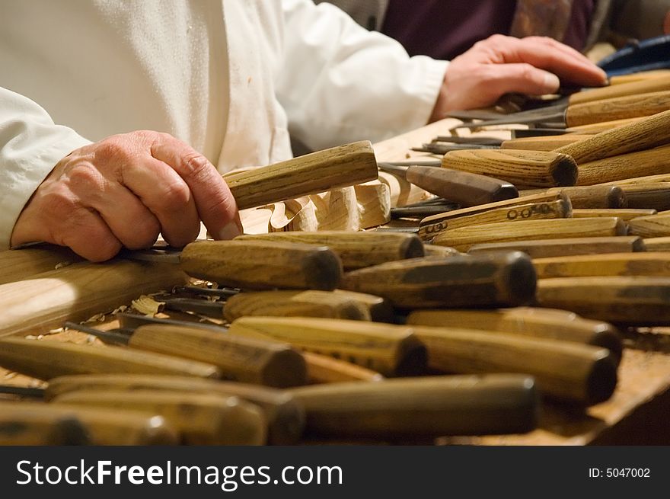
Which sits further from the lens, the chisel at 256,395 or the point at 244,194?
point at 244,194

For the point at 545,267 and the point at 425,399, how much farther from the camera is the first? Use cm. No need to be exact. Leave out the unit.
13

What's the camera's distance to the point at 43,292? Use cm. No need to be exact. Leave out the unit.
76

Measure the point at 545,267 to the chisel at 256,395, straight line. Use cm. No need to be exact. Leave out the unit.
22

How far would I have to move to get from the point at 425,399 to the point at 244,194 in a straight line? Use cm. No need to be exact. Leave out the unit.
31

